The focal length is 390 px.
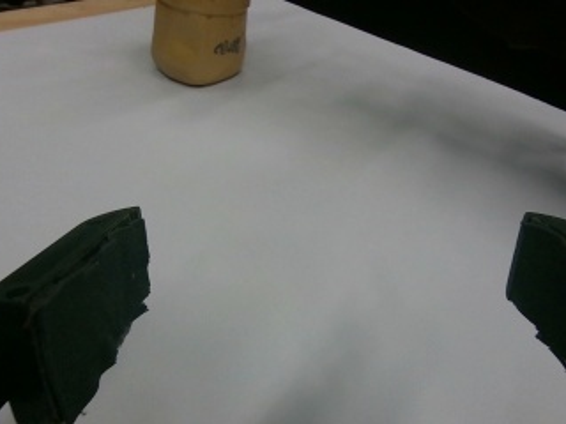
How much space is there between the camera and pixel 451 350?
0.19 m

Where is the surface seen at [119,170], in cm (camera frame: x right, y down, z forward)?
(-10.3, -2.6, 24.4)

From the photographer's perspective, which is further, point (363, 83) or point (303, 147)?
point (363, 83)

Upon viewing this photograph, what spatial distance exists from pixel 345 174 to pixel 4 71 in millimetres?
279

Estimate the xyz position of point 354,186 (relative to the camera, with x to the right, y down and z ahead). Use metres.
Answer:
(0.051, -0.018, 0.273)

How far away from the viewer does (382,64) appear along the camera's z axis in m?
0.46

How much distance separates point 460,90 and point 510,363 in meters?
0.34

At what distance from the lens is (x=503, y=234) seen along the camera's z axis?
0.26 meters

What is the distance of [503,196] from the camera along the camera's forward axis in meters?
0.30

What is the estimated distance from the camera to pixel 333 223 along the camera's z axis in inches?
9.48

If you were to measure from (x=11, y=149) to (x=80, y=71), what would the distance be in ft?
0.38

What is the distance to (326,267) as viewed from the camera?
8.42 inches

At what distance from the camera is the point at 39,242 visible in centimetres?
19.5

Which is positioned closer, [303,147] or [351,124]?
[303,147]

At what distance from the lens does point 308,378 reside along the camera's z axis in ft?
0.55

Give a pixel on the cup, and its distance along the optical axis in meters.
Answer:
(198,43), 0.312 meters

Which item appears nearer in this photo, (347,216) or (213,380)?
(213,380)

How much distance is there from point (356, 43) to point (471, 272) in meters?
0.37
